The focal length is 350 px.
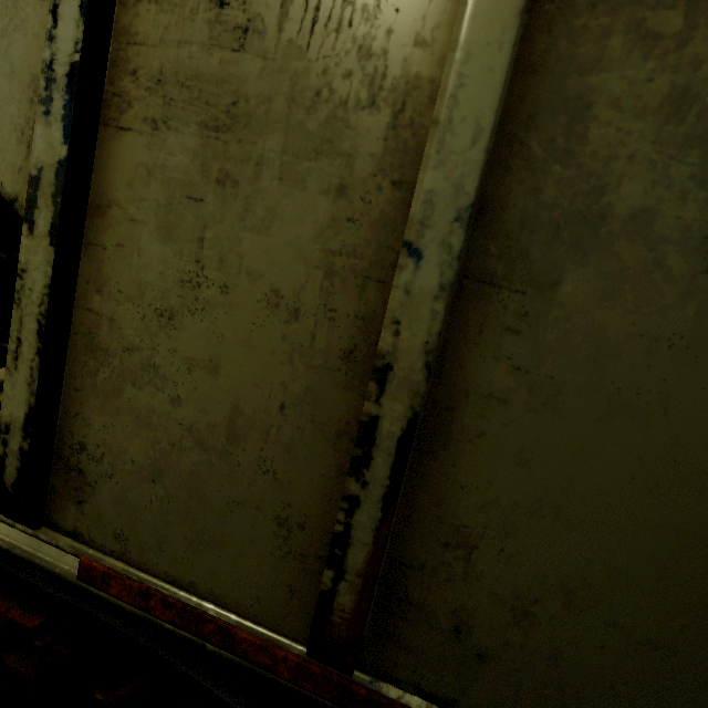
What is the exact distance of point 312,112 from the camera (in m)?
0.93

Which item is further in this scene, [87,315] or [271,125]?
[87,315]

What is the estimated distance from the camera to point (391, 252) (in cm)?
91

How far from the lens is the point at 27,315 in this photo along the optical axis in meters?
1.10

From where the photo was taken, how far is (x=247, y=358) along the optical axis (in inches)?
40.1

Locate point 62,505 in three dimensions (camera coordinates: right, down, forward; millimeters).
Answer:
(-1000, 518, 1215)

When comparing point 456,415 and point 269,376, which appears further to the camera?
point 269,376

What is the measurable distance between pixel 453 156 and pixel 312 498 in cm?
93

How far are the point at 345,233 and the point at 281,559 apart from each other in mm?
938

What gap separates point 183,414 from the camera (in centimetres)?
108

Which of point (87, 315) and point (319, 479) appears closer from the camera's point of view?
point (319, 479)

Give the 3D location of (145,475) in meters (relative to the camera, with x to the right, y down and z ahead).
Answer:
(-0.66, 0.39, 1.13)

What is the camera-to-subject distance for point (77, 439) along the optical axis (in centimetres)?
118

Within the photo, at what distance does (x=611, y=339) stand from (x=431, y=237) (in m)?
0.47

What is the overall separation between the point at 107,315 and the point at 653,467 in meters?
1.54

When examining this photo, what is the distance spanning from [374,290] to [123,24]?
1.10 m

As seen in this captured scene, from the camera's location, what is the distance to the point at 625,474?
2.66ft

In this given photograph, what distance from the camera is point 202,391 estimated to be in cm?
106

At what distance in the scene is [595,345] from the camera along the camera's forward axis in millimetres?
811

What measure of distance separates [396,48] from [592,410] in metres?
1.00

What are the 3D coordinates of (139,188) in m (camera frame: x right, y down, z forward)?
(-0.65, -0.50, 1.07)
